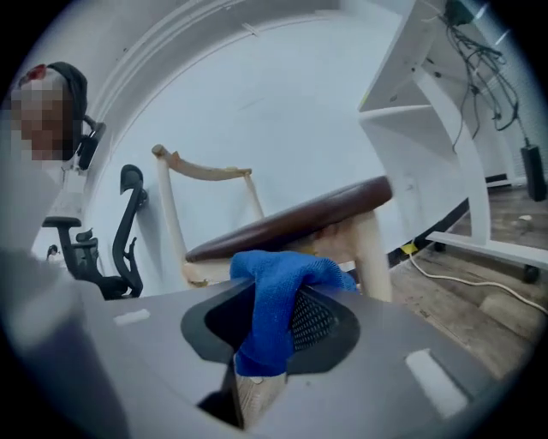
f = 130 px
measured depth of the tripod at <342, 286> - not in this picture
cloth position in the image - <271, 305>
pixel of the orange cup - not in frame
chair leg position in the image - <372, 258>
